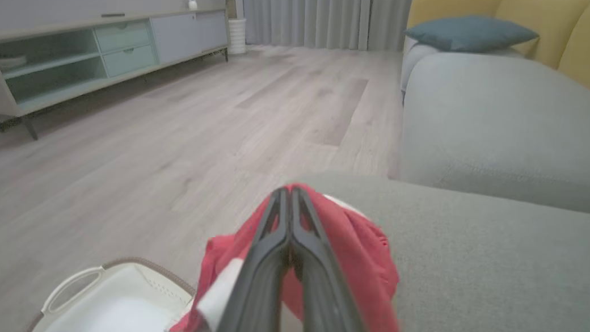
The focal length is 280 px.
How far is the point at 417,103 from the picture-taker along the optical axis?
36.72 inches

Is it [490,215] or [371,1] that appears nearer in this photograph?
[490,215]

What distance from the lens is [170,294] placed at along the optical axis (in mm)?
542

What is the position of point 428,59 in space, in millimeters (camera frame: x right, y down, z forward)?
(606, -482, 1272)

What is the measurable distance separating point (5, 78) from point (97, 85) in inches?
16.44

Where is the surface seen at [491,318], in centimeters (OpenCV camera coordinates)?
(16.3, 12.7, 22.4)

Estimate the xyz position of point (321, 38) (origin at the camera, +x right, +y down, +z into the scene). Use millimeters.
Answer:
(336, -1626, 3576)

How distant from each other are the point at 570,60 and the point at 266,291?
1.65m

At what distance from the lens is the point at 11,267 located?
2.334 feet

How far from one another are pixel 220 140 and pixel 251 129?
180 millimetres

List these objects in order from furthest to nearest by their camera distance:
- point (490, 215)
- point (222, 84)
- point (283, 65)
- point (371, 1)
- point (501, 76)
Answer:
1. point (371, 1)
2. point (283, 65)
3. point (222, 84)
4. point (501, 76)
5. point (490, 215)

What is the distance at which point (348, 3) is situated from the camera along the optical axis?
3.29 meters

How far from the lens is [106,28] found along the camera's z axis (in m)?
1.62

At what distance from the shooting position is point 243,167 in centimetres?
114.4

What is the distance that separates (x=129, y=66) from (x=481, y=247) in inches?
84.99

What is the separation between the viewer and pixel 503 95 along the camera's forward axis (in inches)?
29.57

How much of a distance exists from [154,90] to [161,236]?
1635mm

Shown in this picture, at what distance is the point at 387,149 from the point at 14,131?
2.01 m

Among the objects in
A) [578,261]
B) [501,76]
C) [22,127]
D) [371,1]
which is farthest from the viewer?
[371,1]

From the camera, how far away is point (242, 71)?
2.52m

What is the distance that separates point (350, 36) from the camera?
3449 mm

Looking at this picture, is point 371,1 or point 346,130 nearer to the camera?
point 346,130

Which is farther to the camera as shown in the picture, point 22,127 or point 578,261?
point 22,127
